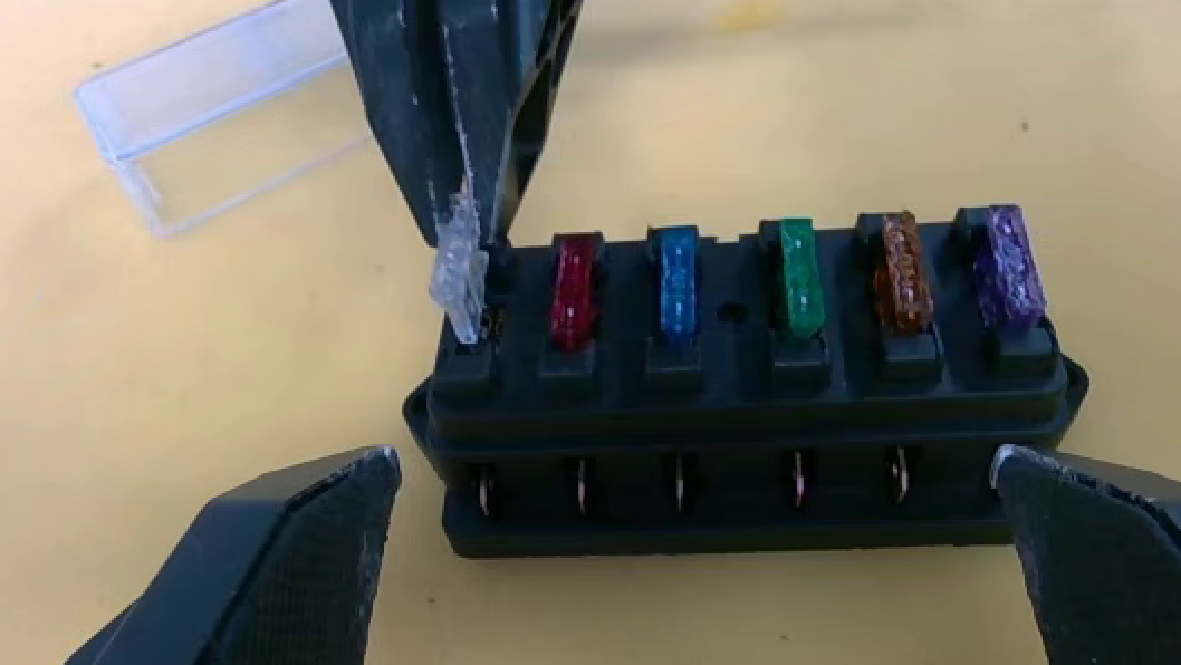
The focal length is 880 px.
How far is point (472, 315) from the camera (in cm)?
13.0
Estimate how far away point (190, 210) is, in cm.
21.2
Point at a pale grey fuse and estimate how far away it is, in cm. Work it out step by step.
Position in the image: (456, 286)
Edges: (453, 327), (467, 194)
Span in the image = sqrt((467 - 453)**2 + (327 - 194)**2) = 134 px
Actual span ~ 1.9 cm
Depth = focal length * actual span / span in the image = 880 * 1.9 / 134 = 12.5 cm
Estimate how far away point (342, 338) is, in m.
0.18
